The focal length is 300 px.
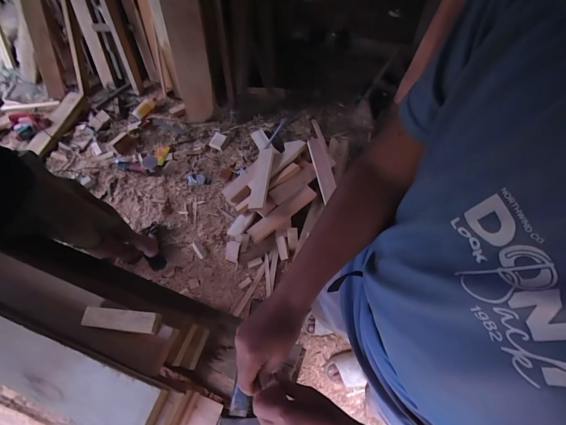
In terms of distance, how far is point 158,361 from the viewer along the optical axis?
52.1 centimetres

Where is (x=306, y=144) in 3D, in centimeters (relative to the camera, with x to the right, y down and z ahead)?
(13.0, -37.2, 163.8)

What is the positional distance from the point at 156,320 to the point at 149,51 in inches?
84.68

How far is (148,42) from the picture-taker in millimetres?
2047

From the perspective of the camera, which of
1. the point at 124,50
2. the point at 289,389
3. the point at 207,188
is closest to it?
the point at 289,389

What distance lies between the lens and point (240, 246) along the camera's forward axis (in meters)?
1.478

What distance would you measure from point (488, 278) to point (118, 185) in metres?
1.867

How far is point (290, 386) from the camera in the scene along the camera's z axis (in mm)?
475

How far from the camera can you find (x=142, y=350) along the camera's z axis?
1.721 ft

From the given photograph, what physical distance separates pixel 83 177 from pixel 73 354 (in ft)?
5.208

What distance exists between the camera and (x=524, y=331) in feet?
0.661

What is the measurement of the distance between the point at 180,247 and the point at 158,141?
2.535 feet

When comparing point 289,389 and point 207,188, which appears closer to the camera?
point 289,389

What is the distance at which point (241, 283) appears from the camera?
1.443 meters

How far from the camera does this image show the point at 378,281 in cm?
37.6

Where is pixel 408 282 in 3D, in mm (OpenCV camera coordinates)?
(131, 73, 309)

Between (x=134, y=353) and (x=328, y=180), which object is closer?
(x=134, y=353)

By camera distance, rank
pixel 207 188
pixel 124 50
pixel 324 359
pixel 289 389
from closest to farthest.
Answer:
pixel 289 389, pixel 324 359, pixel 207 188, pixel 124 50

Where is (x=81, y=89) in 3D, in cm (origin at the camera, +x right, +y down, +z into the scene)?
(-143.0, -87.2, 210.9)

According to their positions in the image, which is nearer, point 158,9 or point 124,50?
point 158,9

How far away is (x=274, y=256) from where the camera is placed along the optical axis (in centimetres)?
148.1

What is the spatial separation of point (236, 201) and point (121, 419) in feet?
4.045
